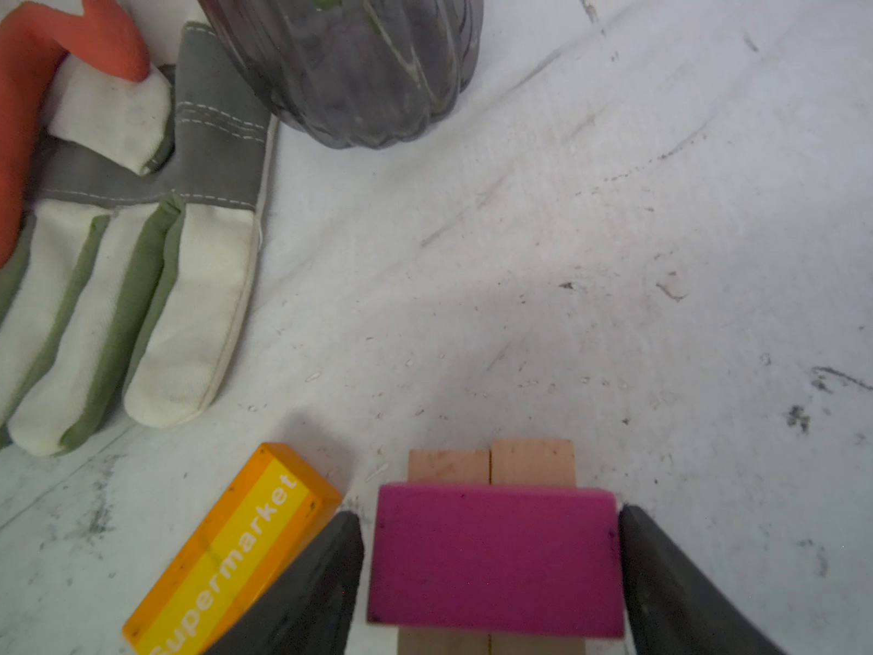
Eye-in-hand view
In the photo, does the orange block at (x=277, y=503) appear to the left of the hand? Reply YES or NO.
YES

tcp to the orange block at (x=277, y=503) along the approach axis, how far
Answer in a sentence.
To be level with the orange block at (x=277, y=503), the gripper must still advance 0.6 inches.

